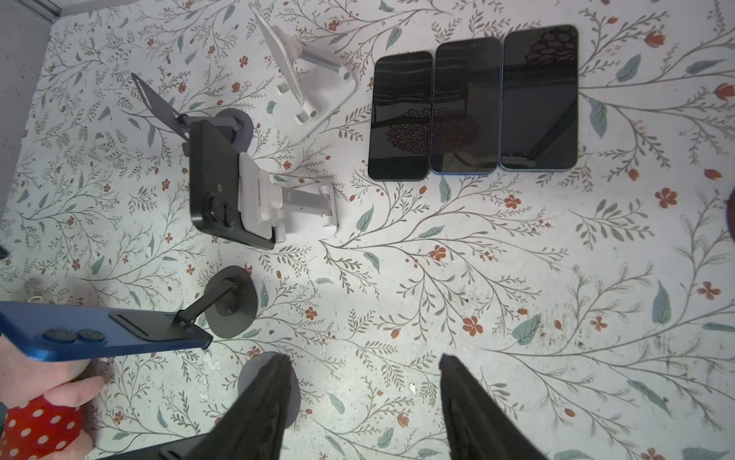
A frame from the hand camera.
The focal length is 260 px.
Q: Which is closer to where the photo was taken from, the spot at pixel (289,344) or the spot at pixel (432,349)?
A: The spot at pixel (432,349)
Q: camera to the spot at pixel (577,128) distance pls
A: 25.5 cm
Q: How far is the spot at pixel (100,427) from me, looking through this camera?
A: 36.3 cm
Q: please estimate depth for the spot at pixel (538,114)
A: 26.6 cm
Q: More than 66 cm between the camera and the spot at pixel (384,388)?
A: No
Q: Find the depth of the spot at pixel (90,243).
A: 41.9 cm
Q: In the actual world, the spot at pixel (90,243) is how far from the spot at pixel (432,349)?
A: 55.0 cm
